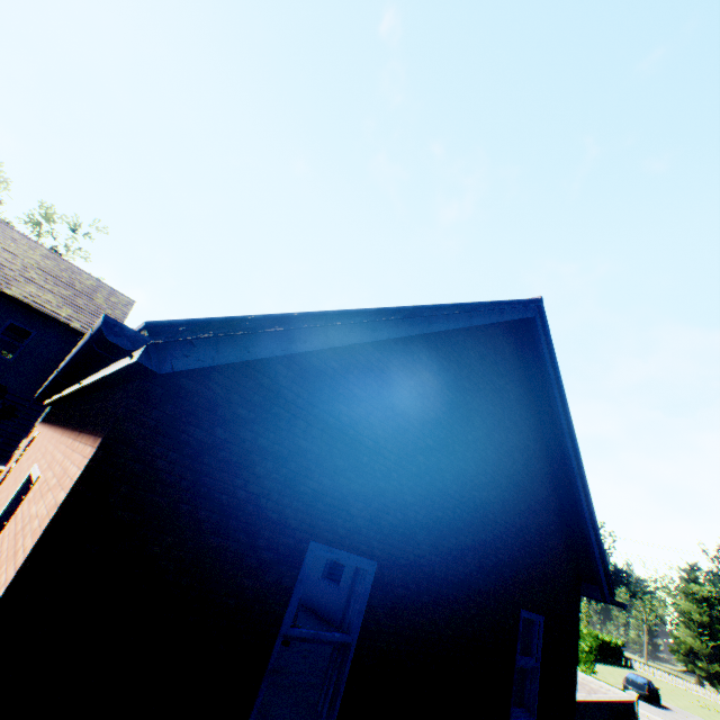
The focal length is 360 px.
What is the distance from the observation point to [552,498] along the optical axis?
7828 mm

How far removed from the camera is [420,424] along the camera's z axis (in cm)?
498

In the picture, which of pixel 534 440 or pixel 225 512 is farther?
pixel 534 440

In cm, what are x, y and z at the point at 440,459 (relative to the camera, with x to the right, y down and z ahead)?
(116, 144, 521)

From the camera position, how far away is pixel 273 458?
11.2 ft

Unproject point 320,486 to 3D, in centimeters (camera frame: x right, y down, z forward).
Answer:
(-41, 131, 374)

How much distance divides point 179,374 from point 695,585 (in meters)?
113

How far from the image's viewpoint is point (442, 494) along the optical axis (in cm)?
515

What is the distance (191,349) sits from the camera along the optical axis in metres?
2.51

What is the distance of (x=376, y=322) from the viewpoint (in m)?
3.84

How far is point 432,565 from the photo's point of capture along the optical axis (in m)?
4.82

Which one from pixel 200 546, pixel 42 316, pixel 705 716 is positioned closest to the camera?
pixel 200 546

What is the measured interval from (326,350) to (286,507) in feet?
5.43

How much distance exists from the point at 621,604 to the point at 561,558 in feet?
5.72

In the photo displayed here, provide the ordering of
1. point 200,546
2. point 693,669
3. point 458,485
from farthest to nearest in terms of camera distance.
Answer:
point 693,669
point 458,485
point 200,546

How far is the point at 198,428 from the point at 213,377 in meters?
0.44

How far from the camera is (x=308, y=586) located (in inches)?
532

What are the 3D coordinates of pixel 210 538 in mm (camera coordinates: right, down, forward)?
(-1222, 1462, 2951)

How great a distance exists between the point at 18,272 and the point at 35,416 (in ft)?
23.2

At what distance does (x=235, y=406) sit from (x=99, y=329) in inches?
53.8

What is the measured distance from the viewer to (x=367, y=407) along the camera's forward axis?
4324 millimetres

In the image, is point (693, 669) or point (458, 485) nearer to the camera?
point (458, 485)

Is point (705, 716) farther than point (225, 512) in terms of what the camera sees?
Yes
